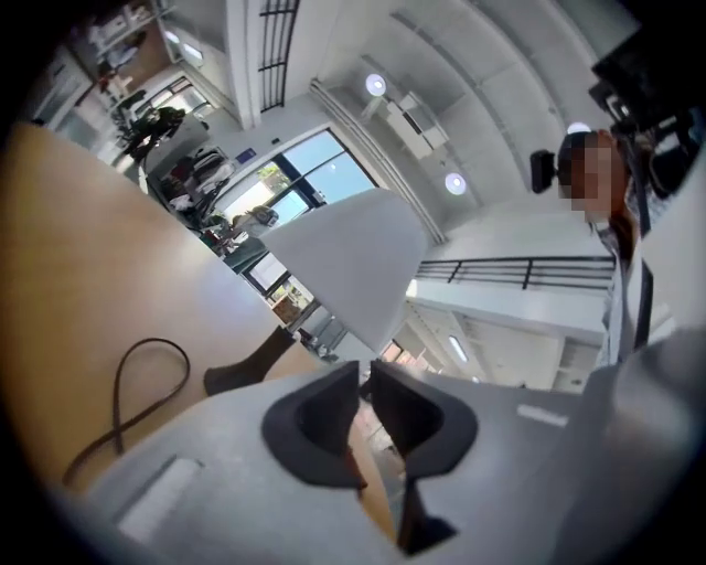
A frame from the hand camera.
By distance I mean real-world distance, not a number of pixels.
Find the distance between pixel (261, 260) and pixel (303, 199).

I get 5.6 feet.

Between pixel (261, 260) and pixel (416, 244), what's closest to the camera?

I'd say pixel (416, 244).

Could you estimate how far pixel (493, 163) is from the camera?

Pixel (493, 163) sits about 8.9 feet away.

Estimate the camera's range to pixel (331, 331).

12.1 feet, roughly.

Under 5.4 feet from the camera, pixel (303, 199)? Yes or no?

No.

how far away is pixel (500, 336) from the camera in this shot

It's 7.7 feet away.

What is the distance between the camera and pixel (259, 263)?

Somewhere near 10.8 feet.

